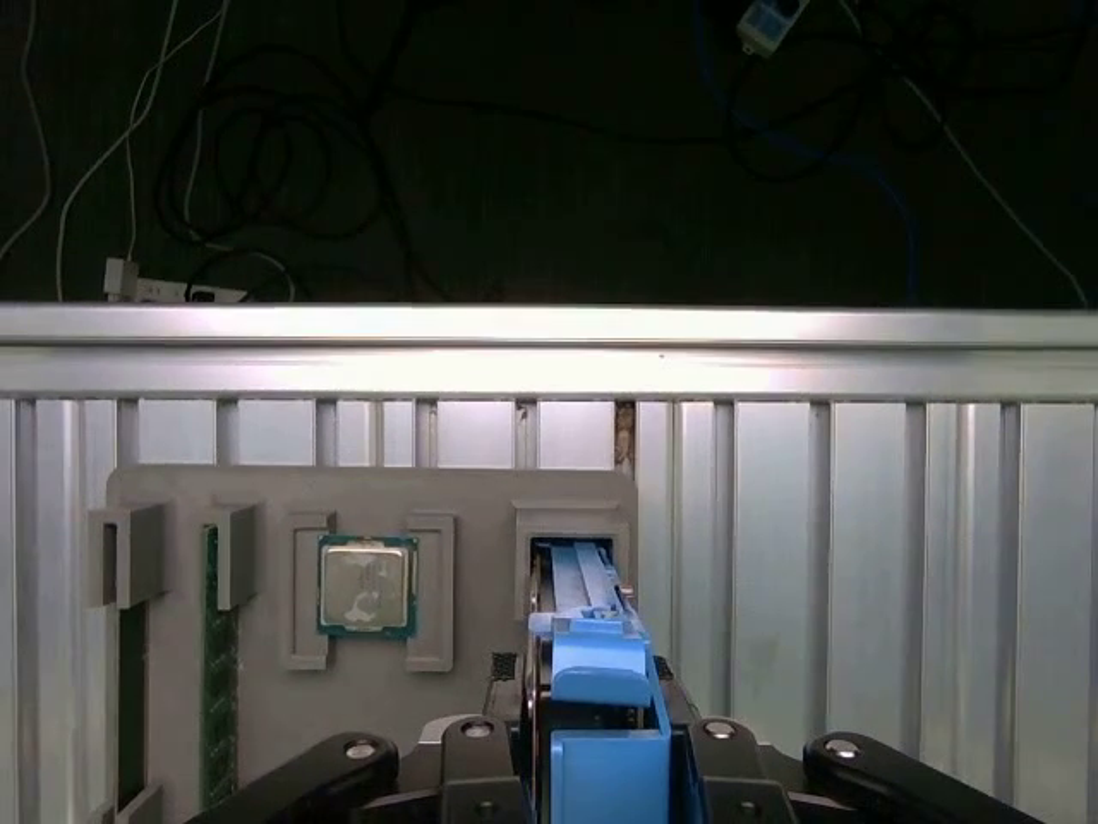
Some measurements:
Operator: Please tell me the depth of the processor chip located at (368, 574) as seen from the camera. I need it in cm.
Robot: Its depth is about 25.1 centimetres.
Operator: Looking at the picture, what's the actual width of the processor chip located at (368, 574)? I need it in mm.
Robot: My estimate is 35 millimetres.
